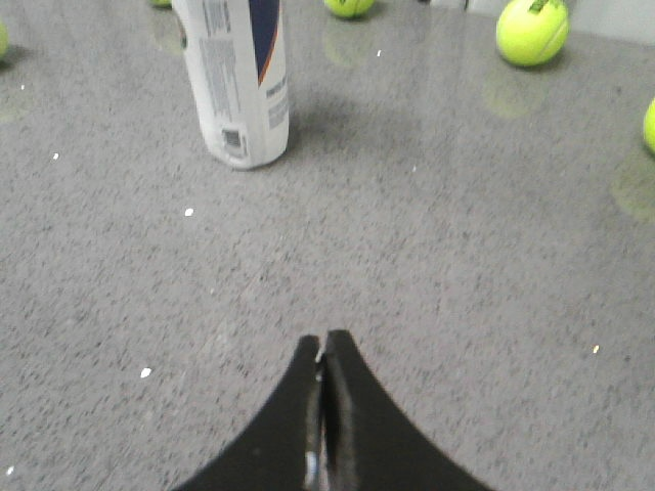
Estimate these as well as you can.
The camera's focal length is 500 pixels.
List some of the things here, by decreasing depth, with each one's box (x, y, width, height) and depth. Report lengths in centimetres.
1. yellow-green tennis ball: [496, 0, 73, 66]; 49.7 cm
2. yellow-green tennis ball: [644, 99, 11, 53]; 41.9 cm
3. white bottle: [172, 0, 117, 170]; 35.0 cm

